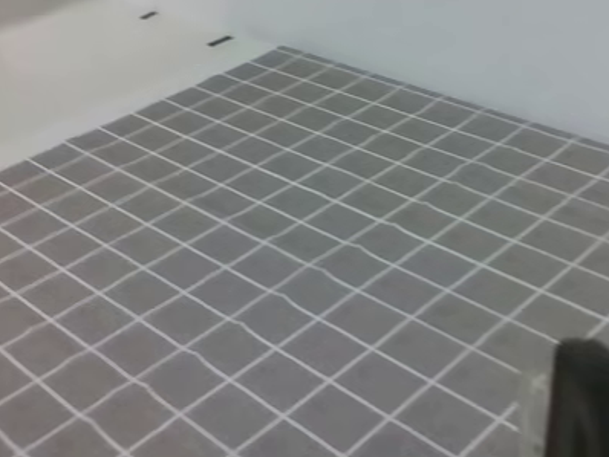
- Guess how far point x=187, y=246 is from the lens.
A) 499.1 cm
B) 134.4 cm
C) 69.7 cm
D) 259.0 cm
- C
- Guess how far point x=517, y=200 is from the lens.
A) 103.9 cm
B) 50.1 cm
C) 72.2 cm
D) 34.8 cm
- C
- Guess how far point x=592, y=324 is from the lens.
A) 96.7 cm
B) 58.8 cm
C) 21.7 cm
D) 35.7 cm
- B
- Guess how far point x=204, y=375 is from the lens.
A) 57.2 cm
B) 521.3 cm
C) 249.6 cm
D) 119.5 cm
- A
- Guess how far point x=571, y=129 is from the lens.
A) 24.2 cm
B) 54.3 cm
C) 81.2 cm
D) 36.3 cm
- C
